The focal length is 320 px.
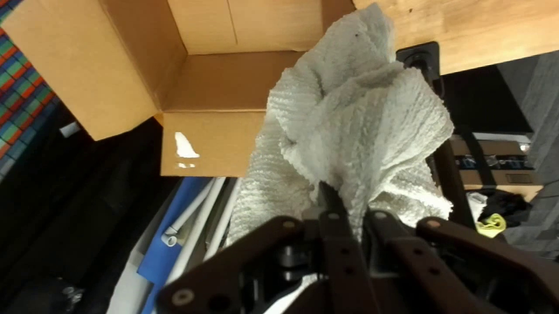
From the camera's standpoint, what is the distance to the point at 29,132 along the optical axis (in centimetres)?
77.2

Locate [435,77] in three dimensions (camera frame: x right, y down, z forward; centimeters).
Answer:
(29.6, -15.6, 61.5)

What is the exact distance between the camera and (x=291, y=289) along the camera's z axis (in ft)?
0.39

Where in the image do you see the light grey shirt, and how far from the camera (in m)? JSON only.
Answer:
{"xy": [345, 109], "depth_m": 0.156}

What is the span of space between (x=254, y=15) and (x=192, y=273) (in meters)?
0.54

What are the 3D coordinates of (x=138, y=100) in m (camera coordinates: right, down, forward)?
(-0.219, -0.090, 0.491)

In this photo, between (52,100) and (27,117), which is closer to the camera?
(27,117)

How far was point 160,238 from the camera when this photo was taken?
1.28m

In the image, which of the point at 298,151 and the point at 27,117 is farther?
the point at 27,117

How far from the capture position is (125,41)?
0.44 meters

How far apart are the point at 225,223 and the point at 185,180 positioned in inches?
13.31

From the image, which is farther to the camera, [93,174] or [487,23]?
[93,174]

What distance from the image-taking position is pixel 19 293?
0.54 meters

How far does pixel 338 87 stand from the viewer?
0.17 meters

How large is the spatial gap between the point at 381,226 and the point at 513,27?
23.56 inches

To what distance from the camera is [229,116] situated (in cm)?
51.5

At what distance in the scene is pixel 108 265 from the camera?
76.6cm

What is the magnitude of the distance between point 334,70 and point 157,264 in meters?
1.29
